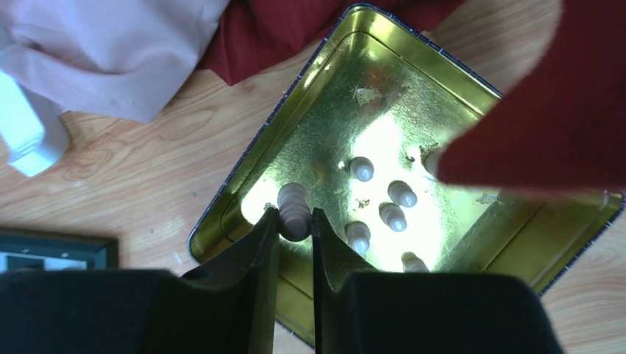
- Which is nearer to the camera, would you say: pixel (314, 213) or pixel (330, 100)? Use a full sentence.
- The nearer to the camera, of pixel (314, 213) and pixel (330, 100), is pixel (314, 213).
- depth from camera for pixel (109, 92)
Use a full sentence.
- Seen from the camera, pixel (109, 92) lies at a depth of 18.6cm.
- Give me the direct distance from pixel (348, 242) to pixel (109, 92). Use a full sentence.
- Measured in 3D, the distance from pixel (348, 242) to pixel (109, 92) is 17.6cm.
